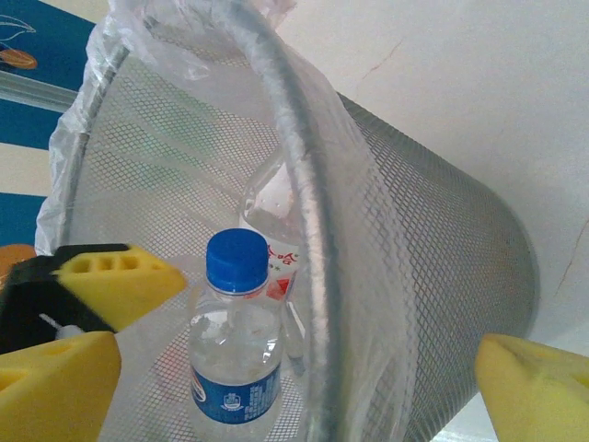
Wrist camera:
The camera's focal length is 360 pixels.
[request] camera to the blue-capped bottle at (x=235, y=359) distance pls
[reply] Measured from the camera, the blue-capped bottle at (x=235, y=359) is 183 mm away.
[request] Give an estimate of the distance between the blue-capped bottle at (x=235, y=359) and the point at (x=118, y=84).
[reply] The distance separating the blue-capped bottle at (x=235, y=359) and the point at (x=118, y=84) is roughly 168 mm.
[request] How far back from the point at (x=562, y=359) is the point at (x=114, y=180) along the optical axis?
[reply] The additional distance from the camera to the point at (x=114, y=180), beyond the point at (x=562, y=359), is 168 mm.
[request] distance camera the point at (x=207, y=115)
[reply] The camera depth at the point at (x=207, y=115) is 241 mm.
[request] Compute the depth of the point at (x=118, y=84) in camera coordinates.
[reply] Measured from the camera, the point at (x=118, y=84) is 208 mm away.
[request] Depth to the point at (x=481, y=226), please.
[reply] The depth of the point at (x=481, y=226) is 197 mm.
